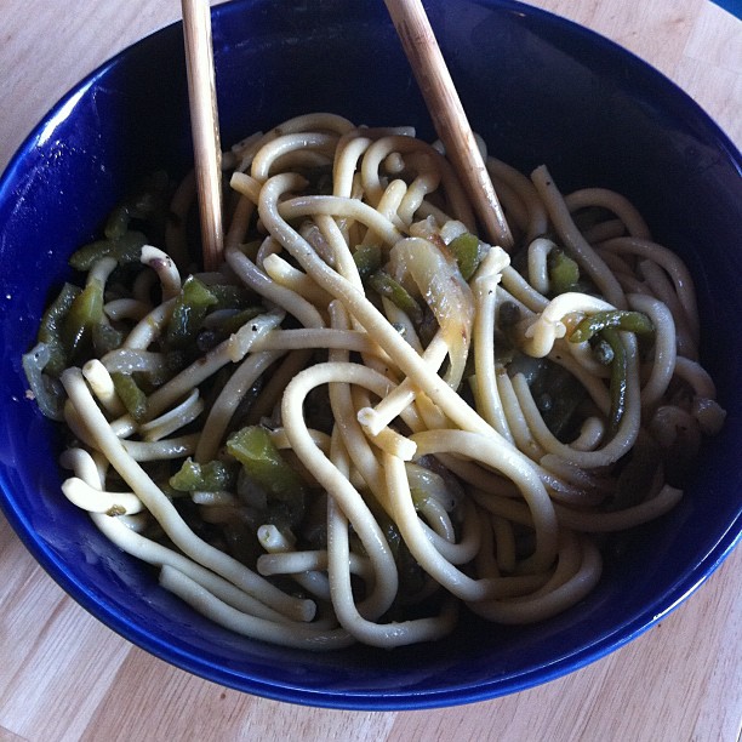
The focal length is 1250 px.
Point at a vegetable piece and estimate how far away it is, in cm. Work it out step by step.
Position in the image: (269, 472)
Edges: (240, 429), (301, 520)
Size in pixels = √((301 - 240)² + (520 - 429)²) = 110 px
Actual size ≈ 2.5 cm
Distance = focal length · actual size / size in pixels = 1250 · 2.5 / 110 = 28.4 cm
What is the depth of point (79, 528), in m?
0.28
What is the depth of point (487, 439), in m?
0.28
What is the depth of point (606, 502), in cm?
29.9
